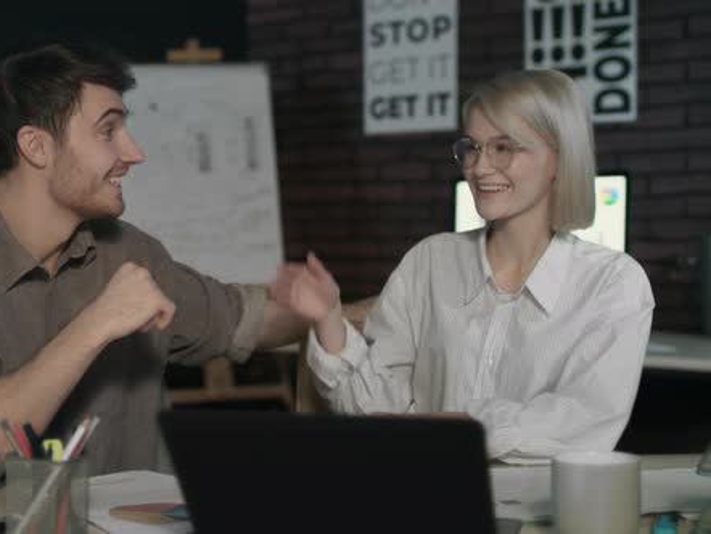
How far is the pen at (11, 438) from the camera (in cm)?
129.8
